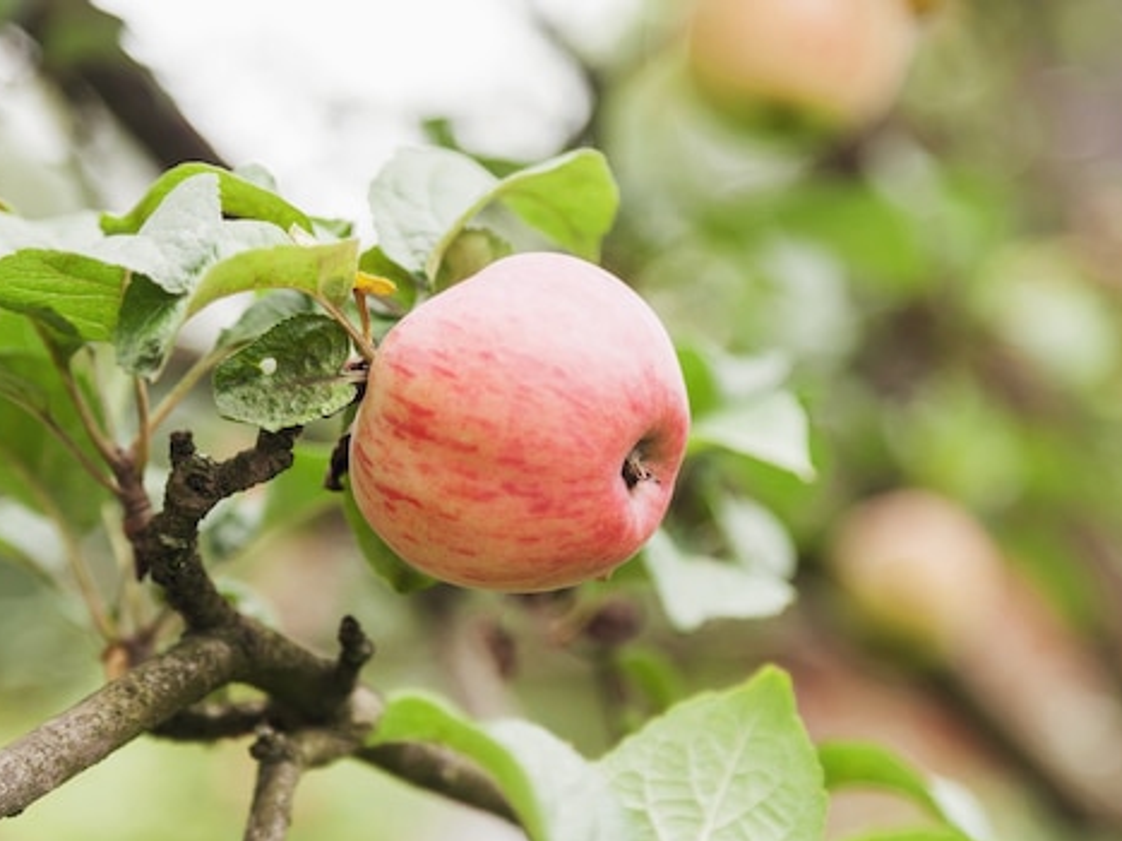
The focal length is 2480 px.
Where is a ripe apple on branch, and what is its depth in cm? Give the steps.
Pixel: (522, 428)
Edges: (397, 553), (645, 303)
Span in pixels = sqrt((645 - 397)^2 + (553 - 303)^2) = 352 px
Physical span ≈ 6.8 cm
Depth = focal length * physical span / span in pixels = 2480 * 6.8 / 352 = 47.9 cm
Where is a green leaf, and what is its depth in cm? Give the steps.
Pixel: (472, 188)
Edges: (373, 210), (616, 195)
Span in pixels = sqrt((616 - 373)^2 + (210 - 195)^2) = 243 px
Physical span ≈ 5.1 cm
Depth = focal length * physical span / span in pixels = 2480 * 5.1 / 243 = 52.0 cm
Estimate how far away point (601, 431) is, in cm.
47.7
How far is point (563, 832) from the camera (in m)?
0.466
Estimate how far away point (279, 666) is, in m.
0.511
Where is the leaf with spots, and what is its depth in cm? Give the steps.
Pixel: (287, 376)
Edges: (217, 404), (349, 349)
Span in pixels = sqrt((349 - 217)^2 + (404 - 349)^2) = 143 px
Physical span ≈ 2.7 cm
Depth = focal length * physical span / span in pixels = 2480 * 2.7 / 143 = 46.8 cm
